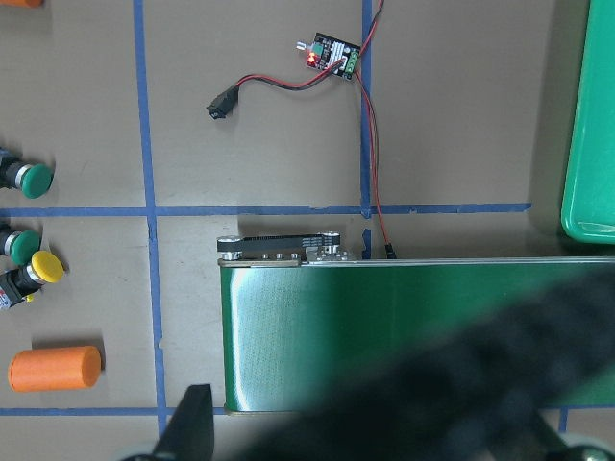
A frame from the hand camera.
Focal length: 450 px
Pixel (512, 428) appears at a camera distance of 5.1 inches.
The distance from pixel (445, 220) to pixel (75, 17) is 17.9 inches.
The distance between the lens and pixel (445, 220) is 19.7 inches.
The depth of pixel (432, 237) is 19.8 inches.
